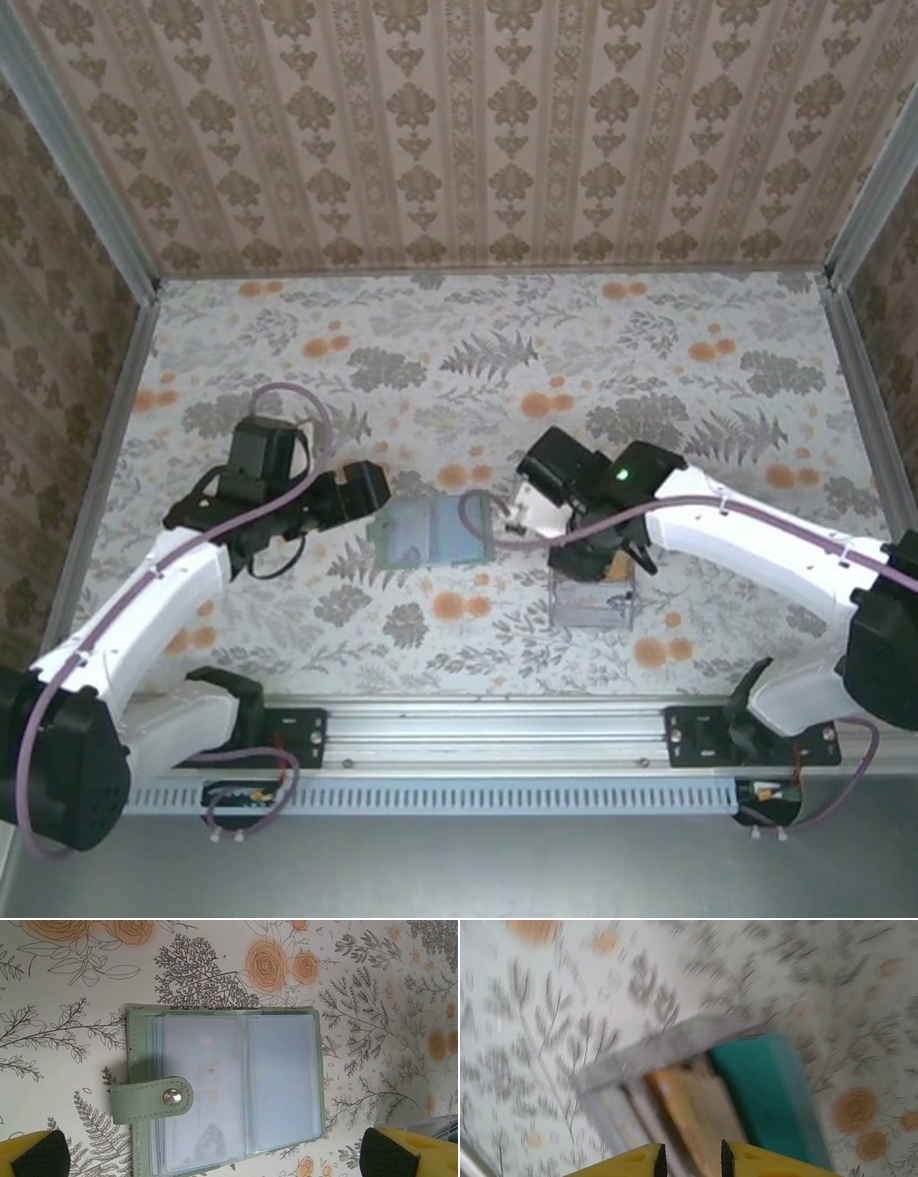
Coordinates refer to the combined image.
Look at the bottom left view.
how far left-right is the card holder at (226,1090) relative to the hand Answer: Best guess: 10 mm right.
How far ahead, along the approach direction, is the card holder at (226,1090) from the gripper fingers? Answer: 107 mm along the approach axis.
